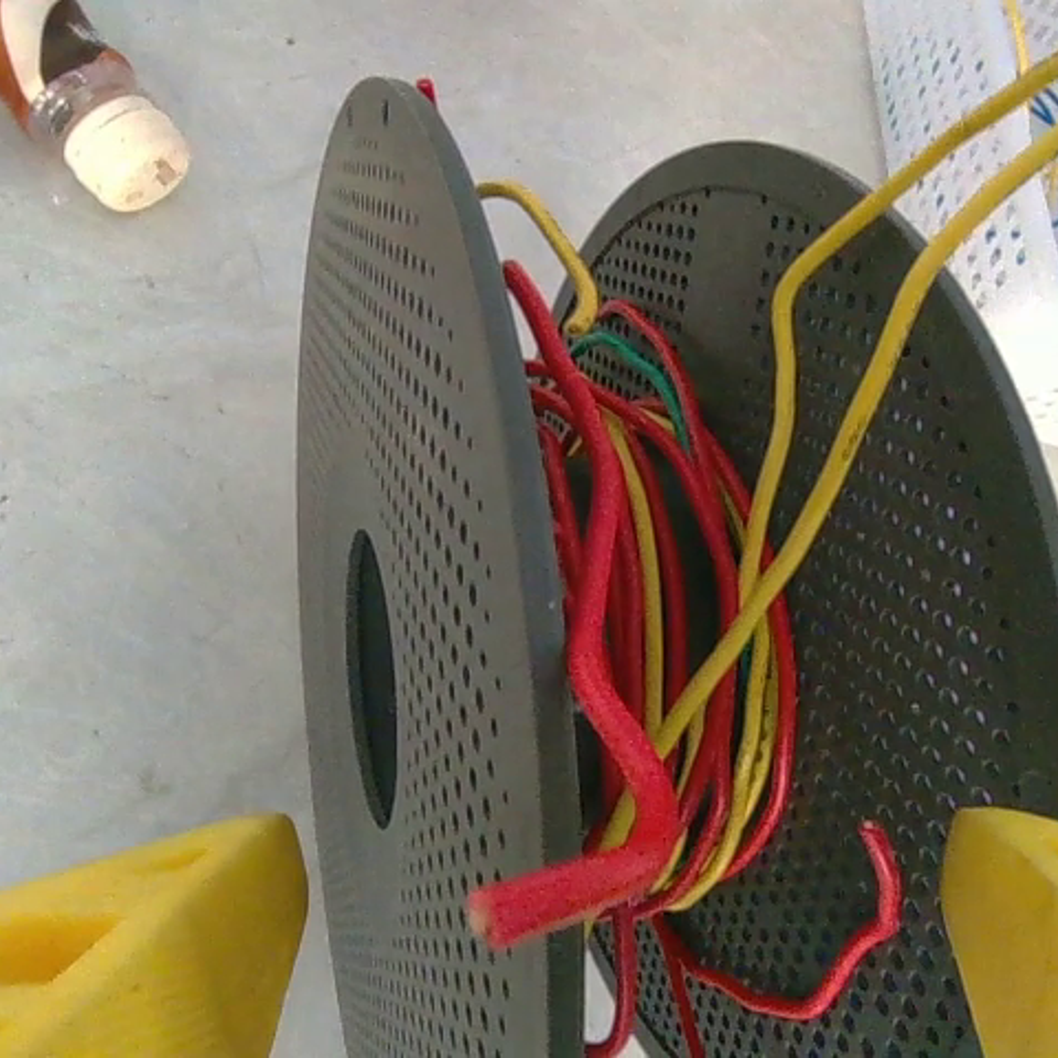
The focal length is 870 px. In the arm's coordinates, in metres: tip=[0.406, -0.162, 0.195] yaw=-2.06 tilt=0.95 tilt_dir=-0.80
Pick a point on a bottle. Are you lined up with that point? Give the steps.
Bottle: pixel (38, 54)
Spot straight below the gripper: (374, 903)
Error right in the image ≈ -0.126 m
Error up in the image ≈ 0.223 m
Image right, in the arm's axes = (cos(yaw), sin(yaw)) = (cos(-2.06), sin(-2.06)) = (-0.470, -0.883)
Image up, in the arm's axes = (-sin(yaw), cos(yaw)) = (0.883, -0.470)
Move = error right * image right + error up * image up = -0.126 * (-0.470, -0.883) + 0.223 * (0.883, -0.470) = (0.256, 0.006) m
New position = tip + move = (0.406, -0.162) + (0.256, 0.006) = (0.662, -0.156) m
Distance to move = sqrt(0.256^2 + 0.006^2) = 0.256 m
Lined up (within 0.02 m)? 0.256 >= 0.02, so no
